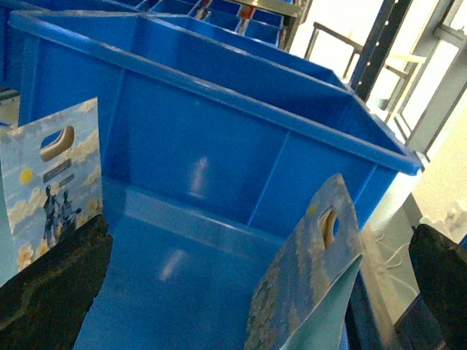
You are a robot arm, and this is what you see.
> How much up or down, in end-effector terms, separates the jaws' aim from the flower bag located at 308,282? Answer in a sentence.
You need 13.0 cm down.
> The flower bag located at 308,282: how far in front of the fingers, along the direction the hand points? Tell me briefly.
9.0 cm or so.
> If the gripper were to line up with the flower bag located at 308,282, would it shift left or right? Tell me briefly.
From what I can see, right.
